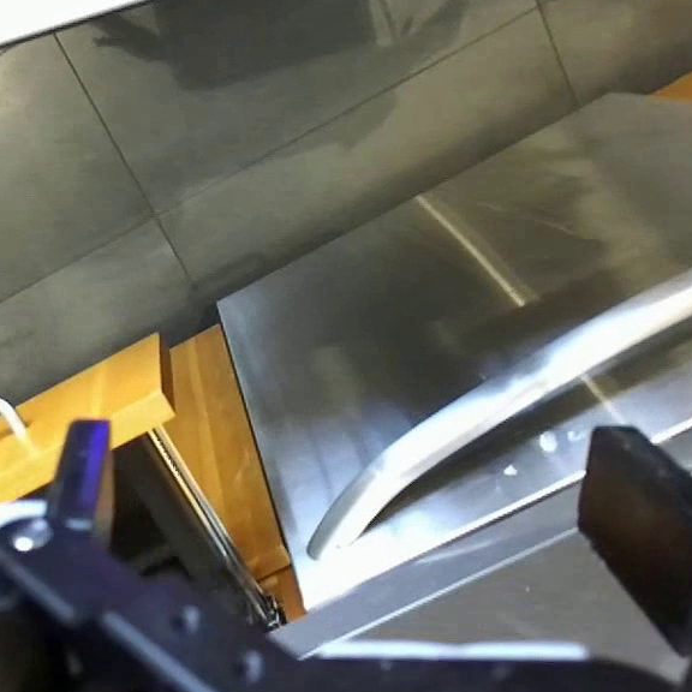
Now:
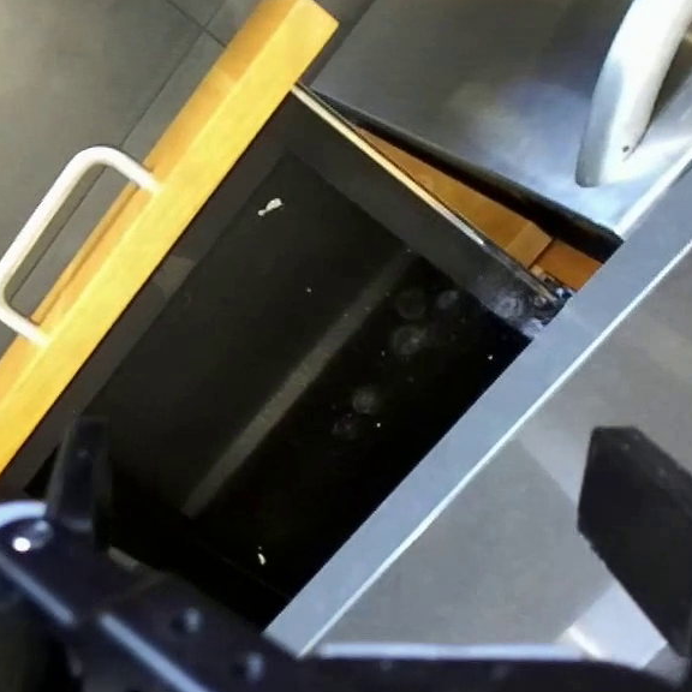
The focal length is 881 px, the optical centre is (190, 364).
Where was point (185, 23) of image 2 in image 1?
[141, 205]
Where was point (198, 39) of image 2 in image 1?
[144, 224]
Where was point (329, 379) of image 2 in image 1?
hidden
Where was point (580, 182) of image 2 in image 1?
[303, 550]
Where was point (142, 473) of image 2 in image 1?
out of view
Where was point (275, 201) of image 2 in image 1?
hidden
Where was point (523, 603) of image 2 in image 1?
out of view
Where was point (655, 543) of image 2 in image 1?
on the gripper
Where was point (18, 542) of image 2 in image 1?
on the gripper
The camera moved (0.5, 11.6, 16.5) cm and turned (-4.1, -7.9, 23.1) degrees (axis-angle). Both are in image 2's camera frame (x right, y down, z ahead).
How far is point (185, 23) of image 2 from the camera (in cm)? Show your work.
In image 1: (141, 205)
Lens distortion: small
With the camera's turn undone = (141, 205) rotated by (4.1, 7.9, -23.1) degrees = (188, 149)
Shift in y = 149 - 23 = 126 px
Pixels from centre = 149 - 364 = -215 px
Depth = (focal length * move down - pixels from centre * move ahead) / shift = (881 * 11.6 - (-215) * 16.5) / 126 = (10219.6 - (-3547.5)) / 126 = 13767.1 / 126 = 109.3 cm
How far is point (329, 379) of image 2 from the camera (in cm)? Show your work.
In image 1: hidden, so can't triangulate
Depth by eye ~ 48.0 cm
